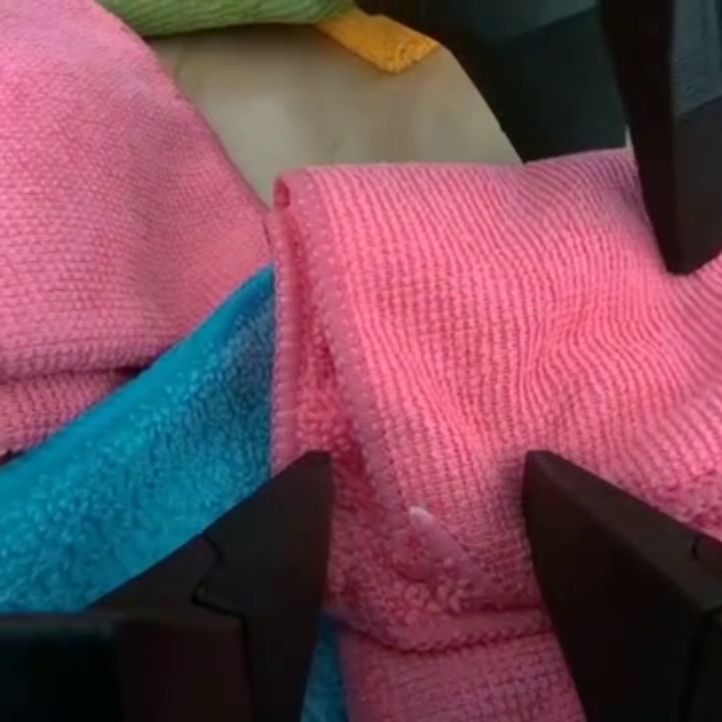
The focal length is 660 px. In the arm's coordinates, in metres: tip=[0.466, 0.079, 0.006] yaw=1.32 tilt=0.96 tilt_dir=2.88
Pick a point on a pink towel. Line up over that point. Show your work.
Pink towel: at (412, 500)
Where the gripper would land: (437, 477)
Error right in the image ≈ -0.005 m
Error up in the image ≈ -0.005 m
Image right, in the arm's axes = (cos(yaw), sin(yaw)) = (cos(1.32), sin(1.32)) = (0.248, 0.969)
Image up, in the arm's axes = (-sin(yaw), cos(yaw)) = (-0.969, 0.248)
Move = error right × image right + error up × image up = -0.005 × (0.248, 0.969) + (-0.005) × (-0.969, 0.248) = (0.004, -0.006) m
Goal = tip + move = (0.466, 0.079) + (0.004, -0.006) = (0.470, 0.073) m
Distance to move = √(0.004² + (-0.006)²) = 0.007 m
Lined up before moving (within 0.02 m)? 0.007 < 0.02, so yes
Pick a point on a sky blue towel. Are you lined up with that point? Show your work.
Sky blue towel: at (121, 524)
Where the gripper would land: (437, 477)
Error right in the image ≈ -0.049 m
Error up in the image ≈ -0.010 m
Image right, in the arm's axes = (cos(yaw), sin(yaw)) = (cos(1.32), sin(1.32)) = (0.248, 0.969)
Image up, in the arm's axes = (-sin(yaw), cos(yaw)) = (-0.969, 0.248)
Move = error right × image right + error up × image up = -0.049 × (0.248, 0.969) + (-0.010) × (-0.969, 0.248) = (-0.002, -0.050) m
Goal = tip + move = (0.466, 0.079) + (-0.002, -0.050) = (0.464, 0.029) m
Distance to move = √((-0.002)² + (-0.050)²) = 0.050 m
Lined up (within 0.02 m)? 0.050 ≥ 0.02, so no
